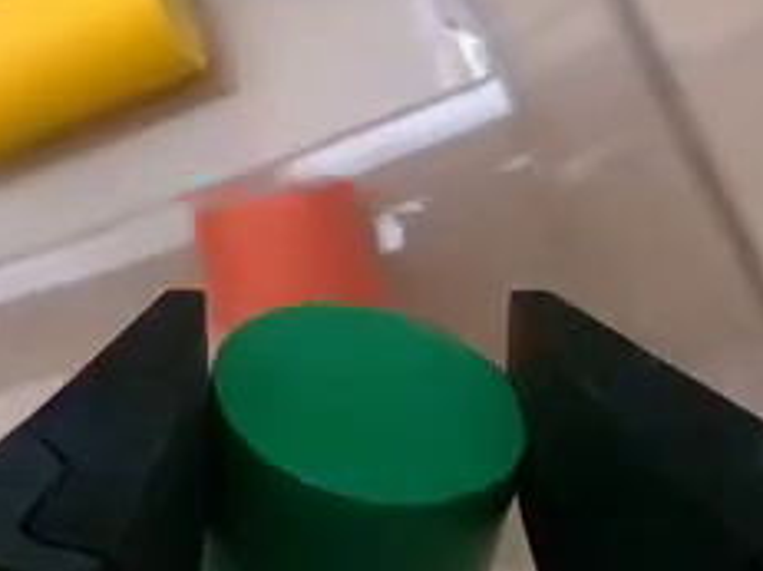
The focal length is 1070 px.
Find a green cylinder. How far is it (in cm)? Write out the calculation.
Position in the image: (368, 407)
Edge pixels: (211, 525), (491, 550)
Size in the image = √((491 - 211)² + (550 - 525)²) = 281 px
Physical size ≈ 2.3 cm
Distance from the camera = focal length × physical size / size in the image = 1070 × 2.3 / 281 = 8.8 cm
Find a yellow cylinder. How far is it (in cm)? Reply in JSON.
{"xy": [67, 41], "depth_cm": 18.3}
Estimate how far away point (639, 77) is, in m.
0.191
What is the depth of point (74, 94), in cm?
18.8
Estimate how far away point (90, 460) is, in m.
0.072
